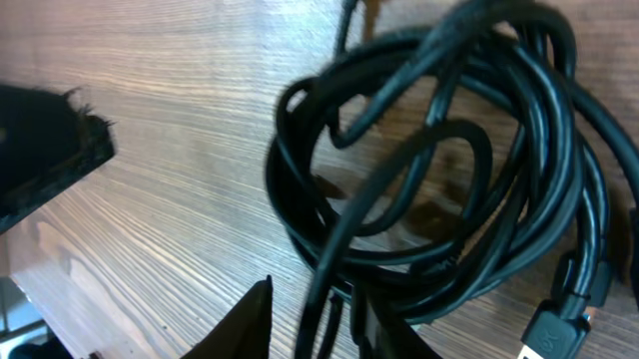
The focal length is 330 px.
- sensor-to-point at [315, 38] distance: 17 cm.
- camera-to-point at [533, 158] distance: 10 cm.
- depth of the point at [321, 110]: 13 cm.
